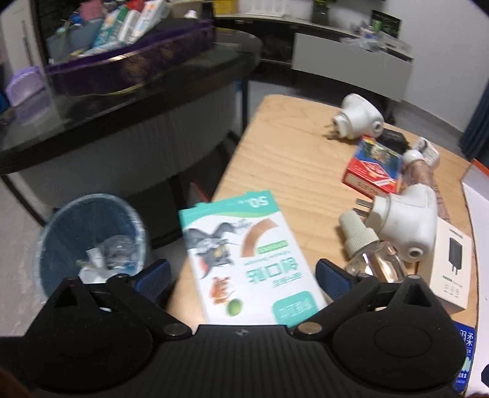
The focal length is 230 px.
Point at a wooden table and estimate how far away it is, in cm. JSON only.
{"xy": [293, 159], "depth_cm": 25.4}
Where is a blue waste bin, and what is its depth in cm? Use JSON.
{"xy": [89, 242], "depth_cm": 38.5}
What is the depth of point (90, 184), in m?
0.332
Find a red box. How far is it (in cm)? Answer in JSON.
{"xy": [371, 170], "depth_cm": 21.9}
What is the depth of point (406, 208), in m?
0.154
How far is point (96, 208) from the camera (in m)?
0.364
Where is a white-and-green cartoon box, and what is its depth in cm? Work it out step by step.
Pixel: (248, 263)
Endpoints: (194, 278), (300, 250)
Span in the image = √((300 − 194)² + (278 − 250)²) = 110 px
Actual span ≈ 7.4 cm
Depth = focal length × actual span / span in the image = 230 × 7.4 / 110 = 15.5 cm
